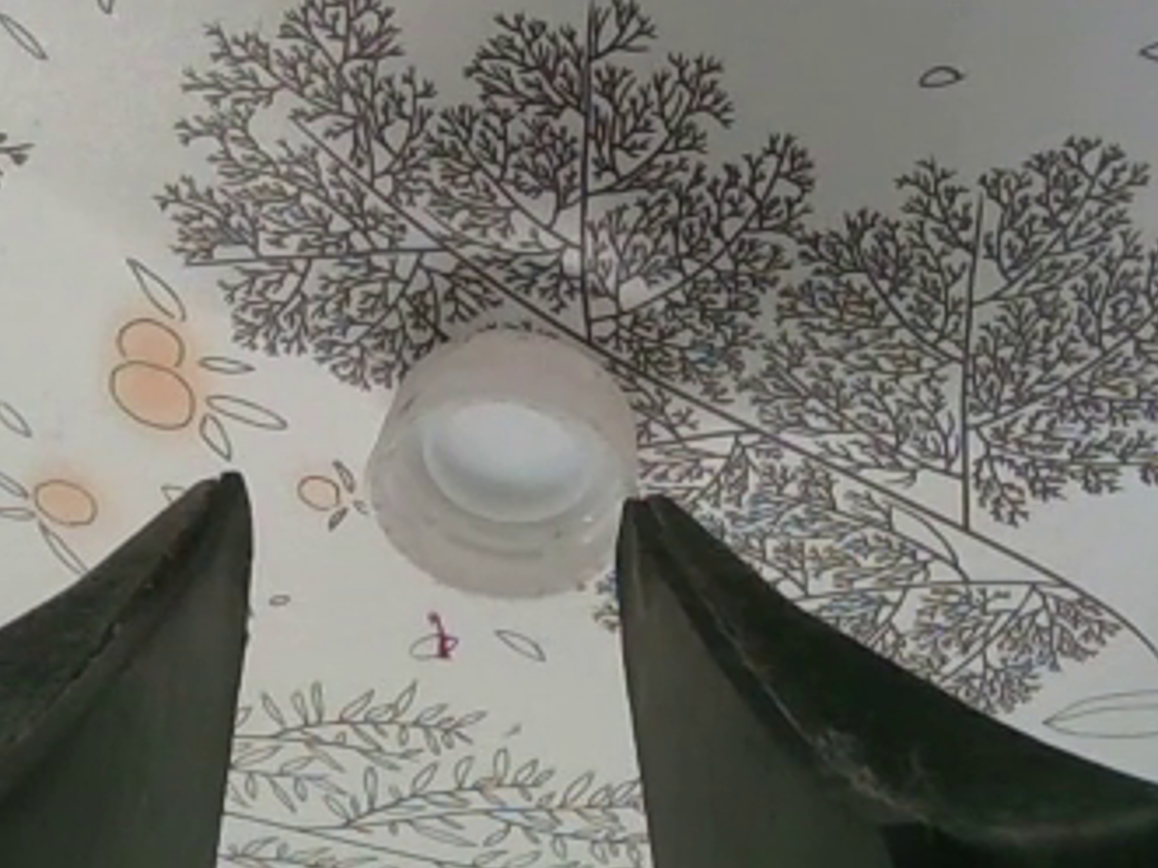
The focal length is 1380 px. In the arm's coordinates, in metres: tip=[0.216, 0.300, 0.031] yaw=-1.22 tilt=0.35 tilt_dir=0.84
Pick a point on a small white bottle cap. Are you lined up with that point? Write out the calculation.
Small white bottle cap: at (505, 439)
Where the gripper would land: (455, 430)
Error right in the picture ≈ 0.006 m
Error up in the picture ≈ -0.001 m
Picture right, in the arm's axes = (cos(yaw), sin(yaw)) = (cos(-1.22), sin(-1.22)) = (0.344, -0.939)
Picture up, in the arm's axes = (-sin(yaw), cos(yaw)) = (0.939, 0.344)
Move = error right * picture right + error up * picture up = 0.006 * (0.344, -0.939) + (-0.001) * (0.939, 0.344) = (0.001, -0.006) m
New position = tip + move = (0.216, 0.300) + (0.001, -0.006) = (0.217, 0.294) m
Distance to move = sqrt(0.001^2 + (-0.006)^2) = 0.006 m
Lined up (within 0.02 m)? 0.006 < 0.02, so yes
